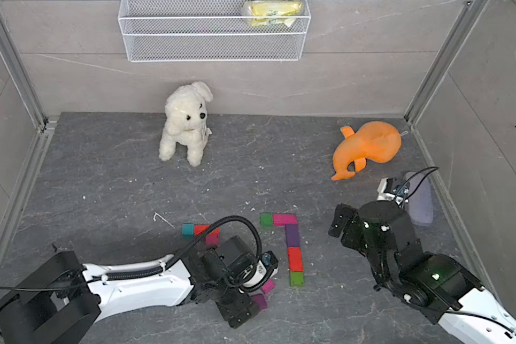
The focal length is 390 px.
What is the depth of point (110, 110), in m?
1.237
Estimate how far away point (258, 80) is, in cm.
116.2
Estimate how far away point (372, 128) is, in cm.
112.6
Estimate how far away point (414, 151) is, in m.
1.159
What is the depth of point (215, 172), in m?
1.097
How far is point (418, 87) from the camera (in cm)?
118.3
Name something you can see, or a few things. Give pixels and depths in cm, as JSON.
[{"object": "white wire mesh basket", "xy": [155, 16], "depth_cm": 93.8}, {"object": "orange toy watering can", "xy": [376, 142], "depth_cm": 108.2}, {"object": "yellow packet in basket", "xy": [263, 12], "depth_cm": 86.8}, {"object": "white plush dog", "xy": [186, 116], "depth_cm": 98.7}]
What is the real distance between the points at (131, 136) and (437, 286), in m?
0.893
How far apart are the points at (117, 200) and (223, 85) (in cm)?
45.4
